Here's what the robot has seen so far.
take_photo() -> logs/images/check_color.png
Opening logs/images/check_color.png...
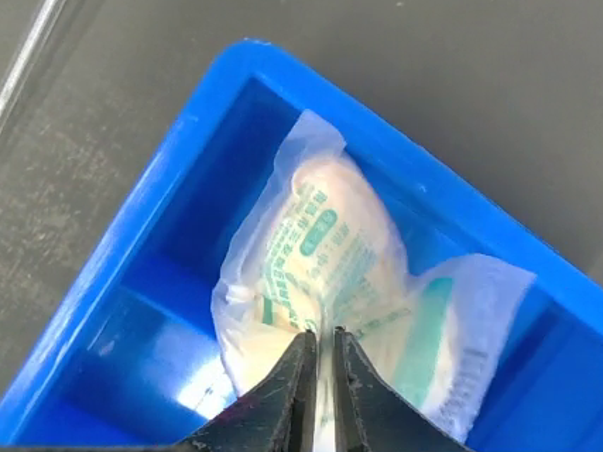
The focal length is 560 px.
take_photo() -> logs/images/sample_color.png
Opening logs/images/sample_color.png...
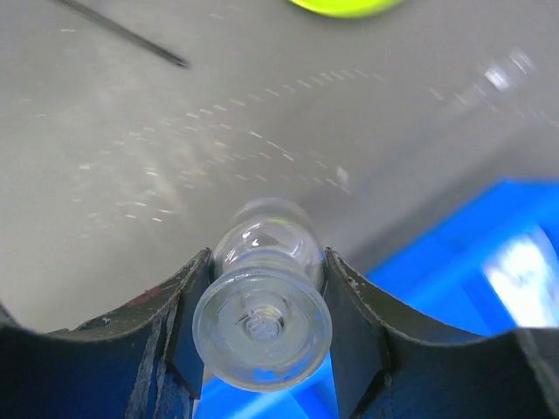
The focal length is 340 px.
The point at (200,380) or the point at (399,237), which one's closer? point at (200,380)
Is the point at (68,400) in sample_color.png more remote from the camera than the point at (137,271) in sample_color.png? No
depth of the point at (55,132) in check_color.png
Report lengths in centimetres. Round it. 24
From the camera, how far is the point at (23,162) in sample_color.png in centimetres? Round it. 29
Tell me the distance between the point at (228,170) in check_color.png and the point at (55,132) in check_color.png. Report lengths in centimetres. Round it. 7
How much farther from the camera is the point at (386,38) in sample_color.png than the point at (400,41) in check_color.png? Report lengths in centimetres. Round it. 4
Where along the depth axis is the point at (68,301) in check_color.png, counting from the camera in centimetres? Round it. 17
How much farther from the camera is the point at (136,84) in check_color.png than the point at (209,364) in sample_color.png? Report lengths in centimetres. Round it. 14
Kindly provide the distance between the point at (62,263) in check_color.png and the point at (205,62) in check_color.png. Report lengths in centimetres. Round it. 11
